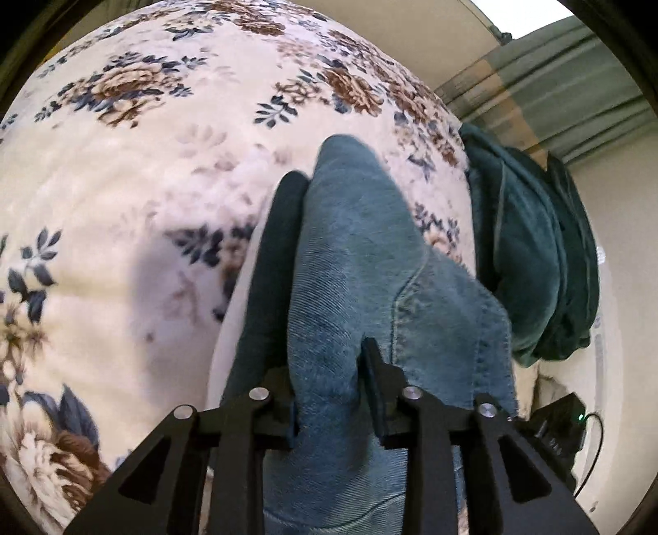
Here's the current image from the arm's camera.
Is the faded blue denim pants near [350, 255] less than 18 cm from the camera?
Yes
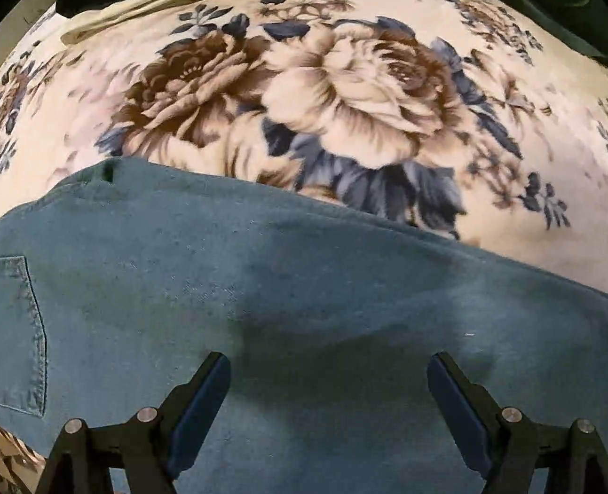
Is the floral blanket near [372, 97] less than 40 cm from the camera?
Yes
